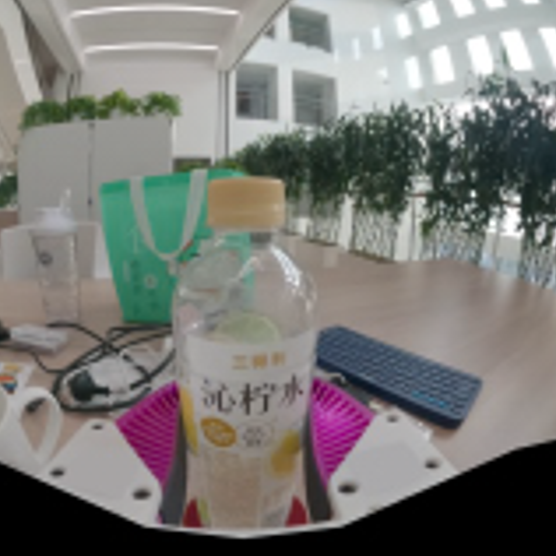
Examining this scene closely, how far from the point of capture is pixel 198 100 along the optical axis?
718.1 centimetres

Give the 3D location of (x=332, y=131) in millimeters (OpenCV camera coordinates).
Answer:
(645, -1608, 3133)

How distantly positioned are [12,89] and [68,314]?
6.906m

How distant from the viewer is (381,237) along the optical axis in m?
2.792

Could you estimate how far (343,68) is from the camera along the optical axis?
22.656 feet

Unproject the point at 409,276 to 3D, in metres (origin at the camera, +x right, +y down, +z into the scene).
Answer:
(0.385, -0.001, 0.838)

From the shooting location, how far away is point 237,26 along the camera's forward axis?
552.3 centimetres

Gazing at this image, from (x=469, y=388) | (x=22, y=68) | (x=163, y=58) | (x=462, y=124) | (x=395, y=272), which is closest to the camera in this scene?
(x=469, y=388)

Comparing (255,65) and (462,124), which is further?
(255,65)

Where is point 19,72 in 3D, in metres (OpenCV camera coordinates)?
(-4.920, -3.990, 3.207)

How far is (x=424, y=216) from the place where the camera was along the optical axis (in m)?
2.359

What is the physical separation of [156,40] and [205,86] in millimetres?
2015

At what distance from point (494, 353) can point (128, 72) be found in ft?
30.306

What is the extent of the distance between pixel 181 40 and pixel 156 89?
1592mm

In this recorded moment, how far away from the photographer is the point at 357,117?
2.771 meters

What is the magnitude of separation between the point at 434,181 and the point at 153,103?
266.0cm

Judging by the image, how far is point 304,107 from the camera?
307.90 inches

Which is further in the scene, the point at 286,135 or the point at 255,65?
the point at 255,65

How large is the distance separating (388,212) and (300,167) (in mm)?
1605

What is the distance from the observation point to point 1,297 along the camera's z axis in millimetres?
487

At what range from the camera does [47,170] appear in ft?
7.092

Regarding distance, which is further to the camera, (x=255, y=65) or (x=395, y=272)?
(x=255, y=65)

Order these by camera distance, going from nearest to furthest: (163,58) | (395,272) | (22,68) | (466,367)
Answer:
1. (466,367)
2. (395,272)
3. (22,68)
4. (163,58)
